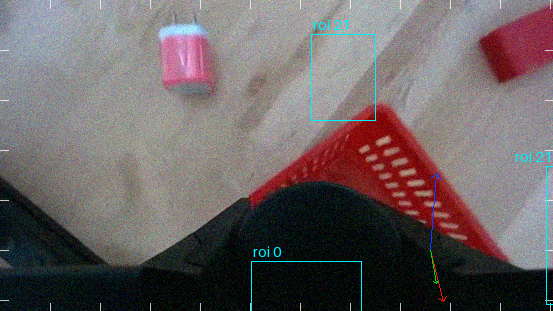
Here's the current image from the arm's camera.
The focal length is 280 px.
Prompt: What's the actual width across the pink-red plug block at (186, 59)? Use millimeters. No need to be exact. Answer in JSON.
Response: {"estimate_mm": 29}

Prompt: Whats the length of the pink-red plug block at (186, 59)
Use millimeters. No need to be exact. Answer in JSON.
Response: {"estimate_mm": 41}

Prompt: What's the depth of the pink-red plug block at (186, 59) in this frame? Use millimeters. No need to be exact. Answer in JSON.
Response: {"estimate_mm": 159}

